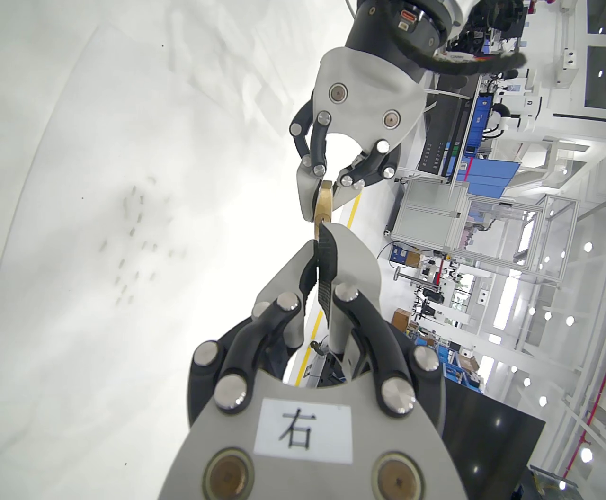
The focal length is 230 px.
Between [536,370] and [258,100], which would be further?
[536,370]

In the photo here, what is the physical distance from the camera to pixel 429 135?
9.416 feet

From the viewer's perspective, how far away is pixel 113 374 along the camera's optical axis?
208 millimetres

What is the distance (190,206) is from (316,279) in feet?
0.580

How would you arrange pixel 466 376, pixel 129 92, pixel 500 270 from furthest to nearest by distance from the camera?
pixel 466 376, pixel 500 270, pixel 129 92

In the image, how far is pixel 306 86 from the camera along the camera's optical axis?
32.1 centimetres

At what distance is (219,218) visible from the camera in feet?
0.863

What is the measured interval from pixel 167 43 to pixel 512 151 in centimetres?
651.0

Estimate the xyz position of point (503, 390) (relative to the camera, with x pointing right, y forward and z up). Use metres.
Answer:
(4.182, 4.467, -3.159)

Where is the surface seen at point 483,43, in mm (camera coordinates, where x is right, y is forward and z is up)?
(2872, 3346, 3191)

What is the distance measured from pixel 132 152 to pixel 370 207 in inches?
99.91

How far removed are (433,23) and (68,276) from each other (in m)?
0.307

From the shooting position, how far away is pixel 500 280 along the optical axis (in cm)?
511.5

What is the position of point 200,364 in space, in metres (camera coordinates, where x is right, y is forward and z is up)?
(-0.032, 0.067, -0.037)

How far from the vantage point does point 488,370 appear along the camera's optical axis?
4.691 m

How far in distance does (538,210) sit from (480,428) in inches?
97.99

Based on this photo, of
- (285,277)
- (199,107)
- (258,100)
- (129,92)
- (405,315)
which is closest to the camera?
(285,277)

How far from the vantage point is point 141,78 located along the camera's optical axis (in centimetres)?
17.3

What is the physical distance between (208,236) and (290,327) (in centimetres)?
20.6

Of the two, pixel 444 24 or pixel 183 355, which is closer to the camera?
pixel 444 24

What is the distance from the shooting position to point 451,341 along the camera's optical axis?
17.025 feet

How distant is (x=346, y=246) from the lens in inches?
4.26

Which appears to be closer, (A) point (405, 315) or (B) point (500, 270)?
(B) point (500, 270)
